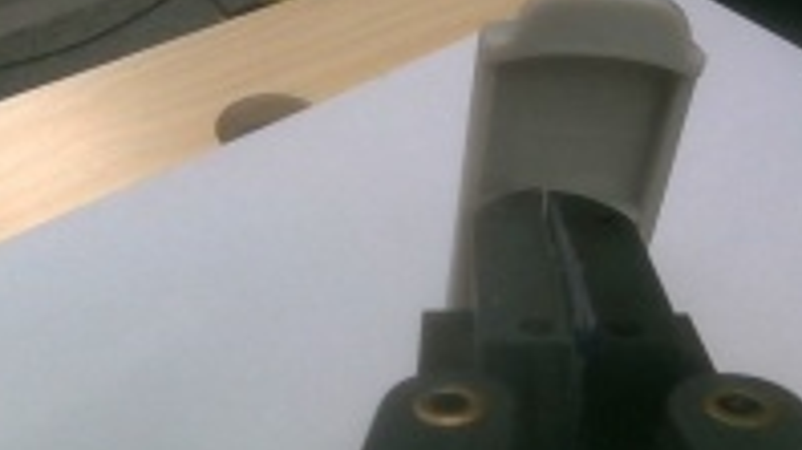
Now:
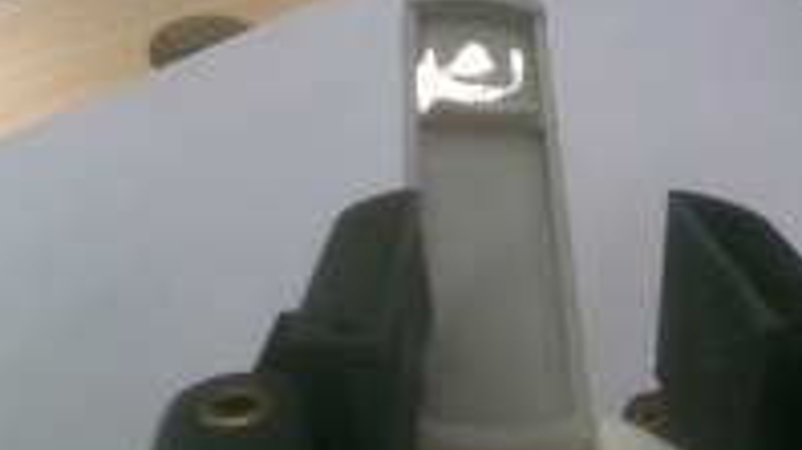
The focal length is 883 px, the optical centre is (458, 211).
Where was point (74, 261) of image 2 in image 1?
[144, 320]
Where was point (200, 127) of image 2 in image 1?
[261, 198]
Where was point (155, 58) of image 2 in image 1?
[222, 134]
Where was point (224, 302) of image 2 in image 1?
[278, 360]
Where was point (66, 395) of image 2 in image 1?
[134, 442]
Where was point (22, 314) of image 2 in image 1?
[96, 367]
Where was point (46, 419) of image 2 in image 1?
out of view
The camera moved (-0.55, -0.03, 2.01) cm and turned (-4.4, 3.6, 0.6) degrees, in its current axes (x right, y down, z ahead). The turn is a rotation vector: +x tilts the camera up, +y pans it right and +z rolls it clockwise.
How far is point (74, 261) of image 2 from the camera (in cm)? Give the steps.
Match in image 1: (144, 320)
Lens distortion: small
Without the rotation = (144, 320) rotated by (4.4, -3.6, -0.6) degrees = (83, 257)
Shift in x = 83 - 74 = 9 px, too small to triangulate
Depth ~ 26.1 cm
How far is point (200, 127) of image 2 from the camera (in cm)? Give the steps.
Match in image 1: (261, 198)
Lens distortion: small
Without the rotation = (261, 198) rotated by (4.4, -3.6, -0.6) degrees = (200, 132)
Shift in y = 132 - 127 = 5 px, too small to triangulate
Depth ~ 30.6 cm
